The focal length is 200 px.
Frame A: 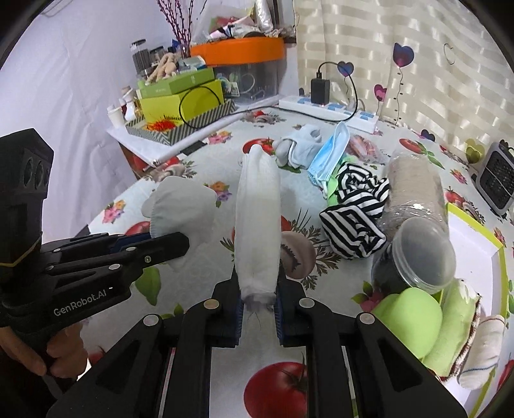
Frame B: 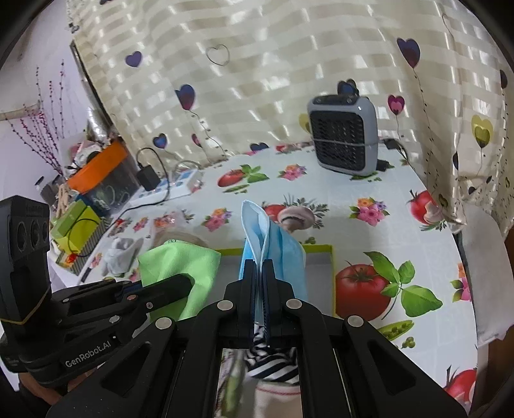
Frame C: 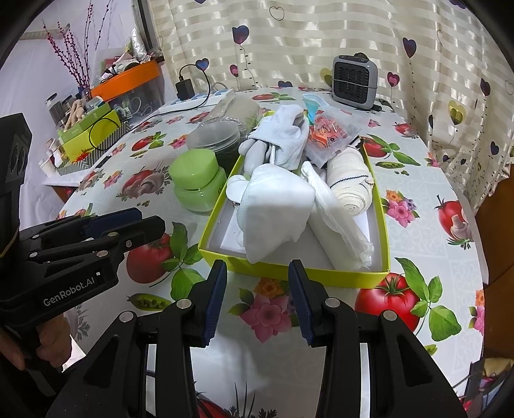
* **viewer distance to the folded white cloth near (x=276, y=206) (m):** 0.118
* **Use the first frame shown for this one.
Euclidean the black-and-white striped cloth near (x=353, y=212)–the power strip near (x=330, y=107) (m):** 0.308
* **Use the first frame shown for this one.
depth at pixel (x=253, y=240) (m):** 0.099
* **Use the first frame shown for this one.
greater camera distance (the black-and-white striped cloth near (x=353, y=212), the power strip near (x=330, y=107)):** power strip
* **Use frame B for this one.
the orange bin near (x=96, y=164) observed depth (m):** 0.403
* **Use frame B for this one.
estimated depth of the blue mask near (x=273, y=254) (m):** 0.130
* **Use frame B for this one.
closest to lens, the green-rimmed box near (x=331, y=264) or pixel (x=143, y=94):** green-rimmed box near (x=331, y=264)
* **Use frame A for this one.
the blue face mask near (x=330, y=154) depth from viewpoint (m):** 0.182
